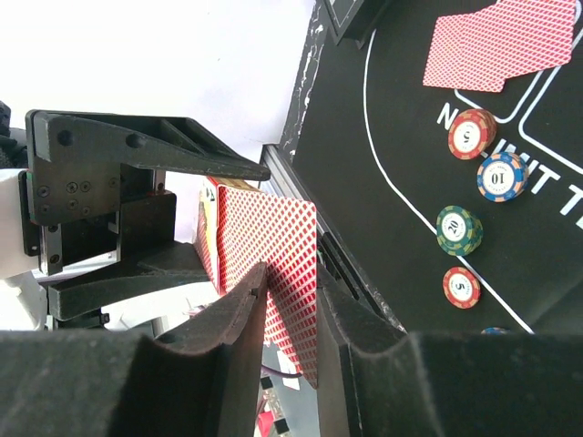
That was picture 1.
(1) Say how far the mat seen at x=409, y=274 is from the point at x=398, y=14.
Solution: Around 299 mm.
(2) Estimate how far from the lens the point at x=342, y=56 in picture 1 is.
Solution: Around 504 mm.
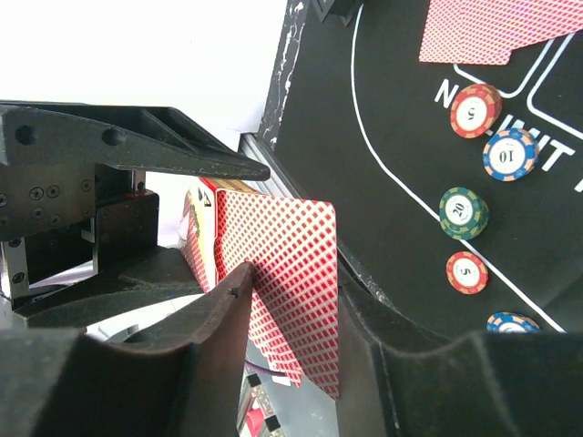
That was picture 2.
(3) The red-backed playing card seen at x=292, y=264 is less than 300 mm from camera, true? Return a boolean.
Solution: True
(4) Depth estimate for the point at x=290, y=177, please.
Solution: Around 606 mm.
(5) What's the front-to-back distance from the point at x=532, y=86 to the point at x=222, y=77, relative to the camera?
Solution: Around 362 mm.
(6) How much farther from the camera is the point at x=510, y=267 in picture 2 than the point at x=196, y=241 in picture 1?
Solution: 50 mm.
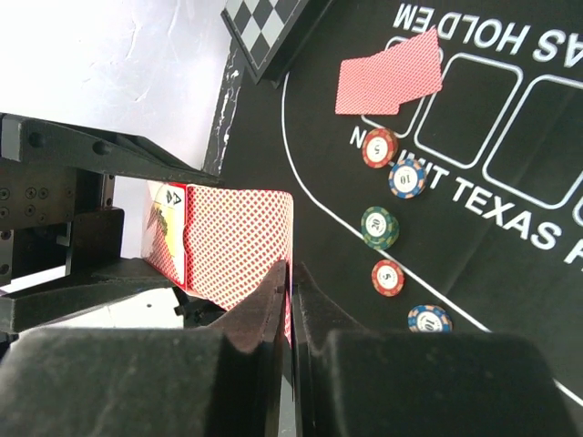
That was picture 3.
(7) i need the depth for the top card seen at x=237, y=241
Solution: Around 188 mm.
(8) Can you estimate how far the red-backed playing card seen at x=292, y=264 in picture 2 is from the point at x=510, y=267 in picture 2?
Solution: Around 261 mm.
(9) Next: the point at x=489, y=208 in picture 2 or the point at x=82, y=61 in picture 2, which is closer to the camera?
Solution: The point at x=489, y=208 in picture 2.
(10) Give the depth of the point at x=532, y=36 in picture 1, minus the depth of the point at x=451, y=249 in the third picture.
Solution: -81 mm.
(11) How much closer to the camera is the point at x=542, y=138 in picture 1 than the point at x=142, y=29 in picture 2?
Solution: 254 mm.
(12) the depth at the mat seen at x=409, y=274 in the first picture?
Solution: Around 424 mm.
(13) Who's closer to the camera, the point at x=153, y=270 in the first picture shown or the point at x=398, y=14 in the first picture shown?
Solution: The point at x=153, y=270 in the first picture shown.
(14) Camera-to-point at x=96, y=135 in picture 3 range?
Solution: Around 224 mm.
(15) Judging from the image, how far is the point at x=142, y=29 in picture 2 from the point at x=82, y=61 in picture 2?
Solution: Around 101 mm.
